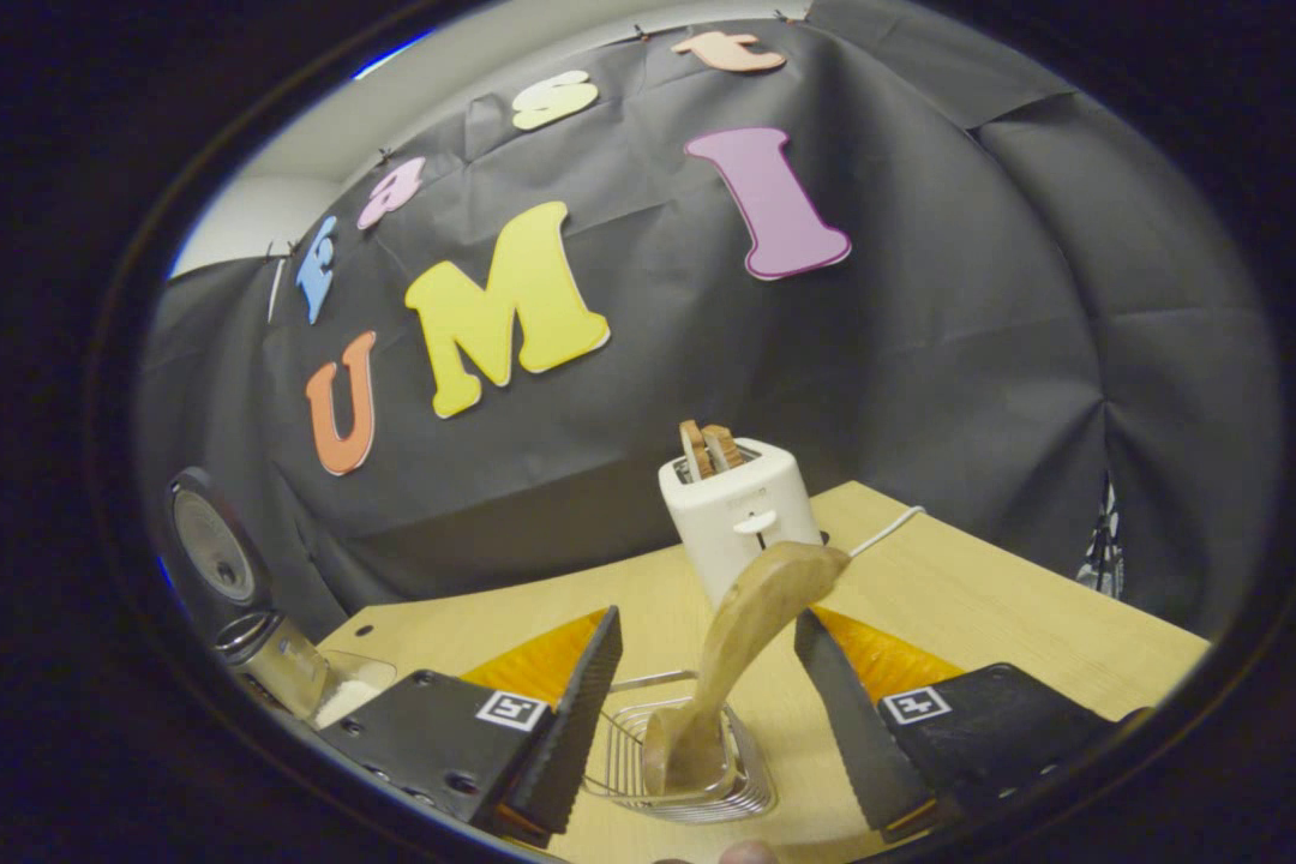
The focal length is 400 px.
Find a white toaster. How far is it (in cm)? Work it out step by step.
Pixel: (738, 511)
Edges: (682, 538), (806, 489)
Apparent size = √((806 - 682)² + (538 - 489)²) = 133 px
Actual size ≈ 11.9 cm
Distance = focal length · actual size / apparent size = 400 · 11.9 / 133 = 35.8 cm
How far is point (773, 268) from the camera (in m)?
0.469
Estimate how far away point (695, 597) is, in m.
0.444
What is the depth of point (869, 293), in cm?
47.7
